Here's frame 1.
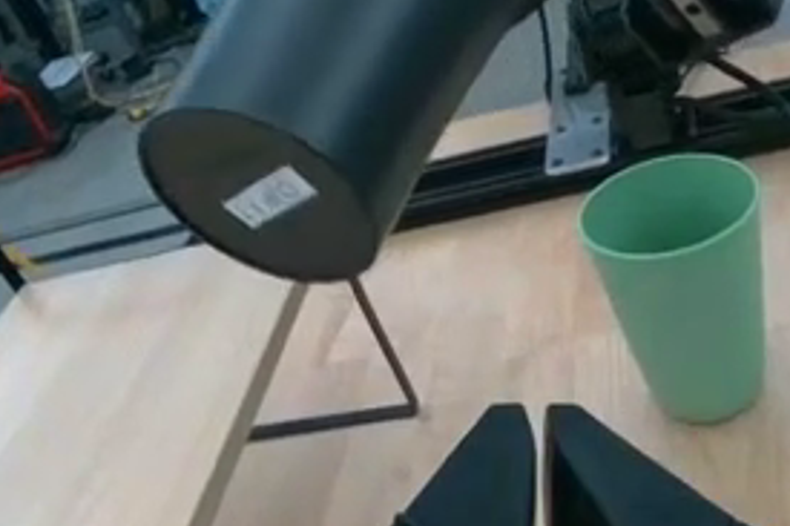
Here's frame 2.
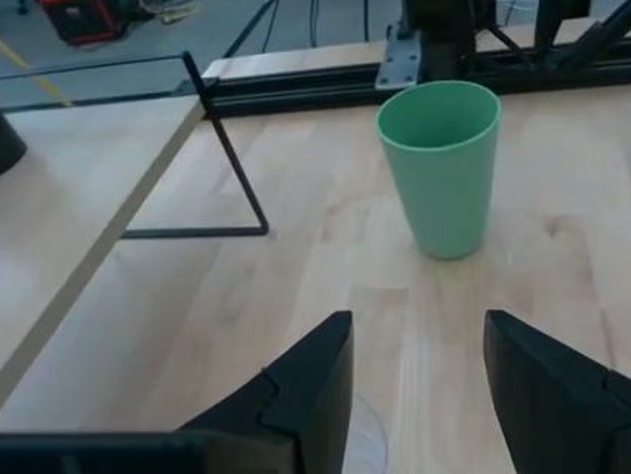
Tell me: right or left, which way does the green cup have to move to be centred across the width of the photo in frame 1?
left
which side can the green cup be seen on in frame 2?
right
